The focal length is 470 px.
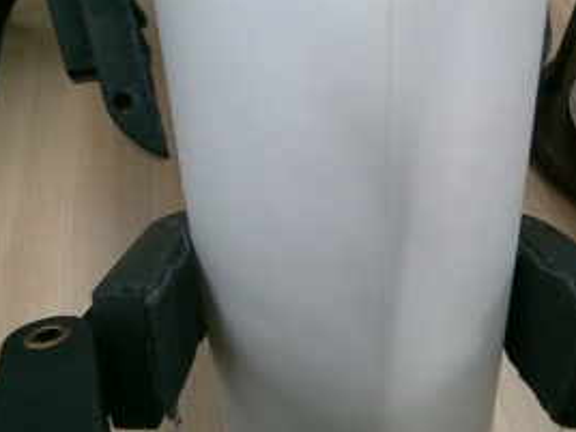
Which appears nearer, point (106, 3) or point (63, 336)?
point (63, 336)

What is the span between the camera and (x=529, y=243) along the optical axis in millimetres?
78

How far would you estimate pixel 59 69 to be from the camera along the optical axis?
284 millimetres

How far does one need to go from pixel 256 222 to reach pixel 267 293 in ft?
0.036

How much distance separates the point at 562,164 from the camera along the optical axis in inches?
7.71

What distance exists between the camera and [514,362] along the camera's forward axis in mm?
80

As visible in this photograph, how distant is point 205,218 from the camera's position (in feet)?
0.235

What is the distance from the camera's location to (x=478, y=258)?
0.065 metres

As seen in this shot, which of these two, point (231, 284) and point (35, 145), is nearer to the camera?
point (231, 284)

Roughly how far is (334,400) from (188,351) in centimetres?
2.5

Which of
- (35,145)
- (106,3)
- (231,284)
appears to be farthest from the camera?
(35,145)

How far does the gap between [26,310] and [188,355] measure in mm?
160

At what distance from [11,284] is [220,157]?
19.1 centimetres

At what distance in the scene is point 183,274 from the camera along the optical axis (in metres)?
0.076

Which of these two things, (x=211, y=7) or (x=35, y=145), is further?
(x=35, y=145)

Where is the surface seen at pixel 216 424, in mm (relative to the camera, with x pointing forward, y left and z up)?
(172, 26, -77)

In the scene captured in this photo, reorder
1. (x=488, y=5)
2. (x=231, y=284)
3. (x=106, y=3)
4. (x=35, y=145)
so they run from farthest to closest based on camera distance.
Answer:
(x=35, y=145) > (x=106, y=3) > (x=231, y=284) > (x=488, y=5)

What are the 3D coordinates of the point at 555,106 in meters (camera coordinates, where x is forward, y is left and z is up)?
(0.211, -0.124, 0.051)

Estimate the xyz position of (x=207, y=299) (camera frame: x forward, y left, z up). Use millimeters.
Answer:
(80, 14, -14)

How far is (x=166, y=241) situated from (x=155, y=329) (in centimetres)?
1.8

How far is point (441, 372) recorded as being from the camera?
0.228 ft

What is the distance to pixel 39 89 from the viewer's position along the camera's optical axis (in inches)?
10.92
